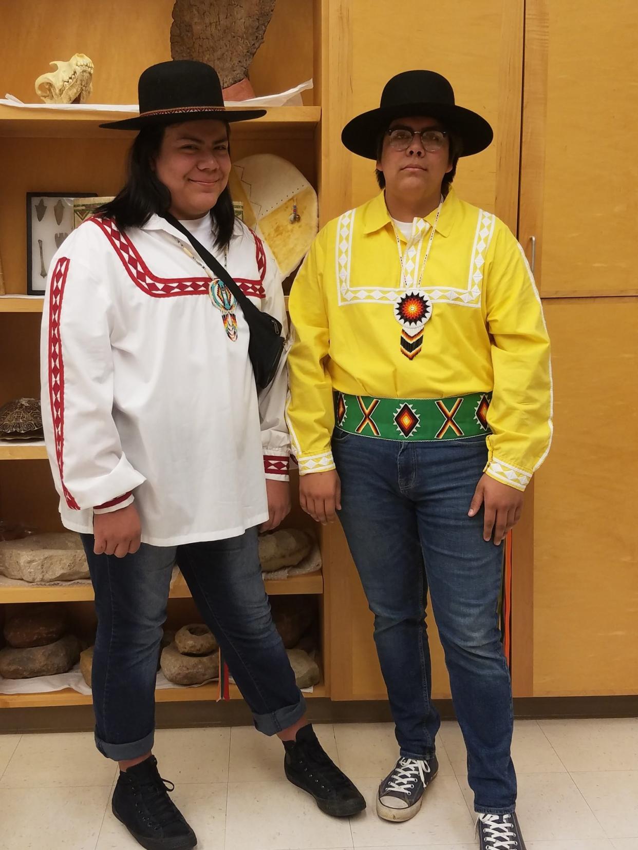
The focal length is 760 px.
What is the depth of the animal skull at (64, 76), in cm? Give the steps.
Endpoints: (35, 80), (92, 79)
Real size: about 14.6 cm
Apparent size = sqrt((92 - 35)^2 + (80 - 79)^2) = 57 px
Distance from the camera = focal length * real size / apparent size = 760 * 14.6 / 57 = 194.7 cm
